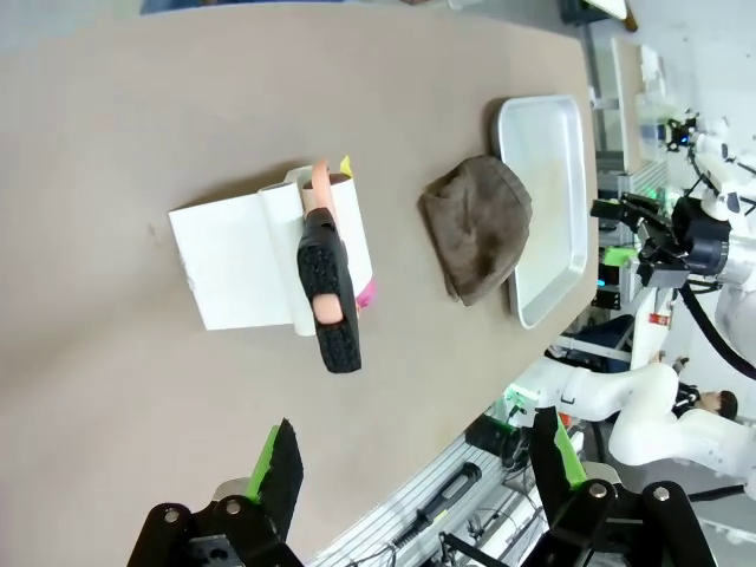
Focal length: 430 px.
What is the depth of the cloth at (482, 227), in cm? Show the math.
Real size ≈ 16.4 cm
Endpoints: (460, 162), (501, 283)
Size in pixels = √((501 - 460)² + (283 - 162)²) = 128 px
Distance = focal length · real size / size in pixels = 430 · 16.4 / 128 = 55.1 cm
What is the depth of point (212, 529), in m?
0.084
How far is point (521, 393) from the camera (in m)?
0.945
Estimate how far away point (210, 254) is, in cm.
30.6
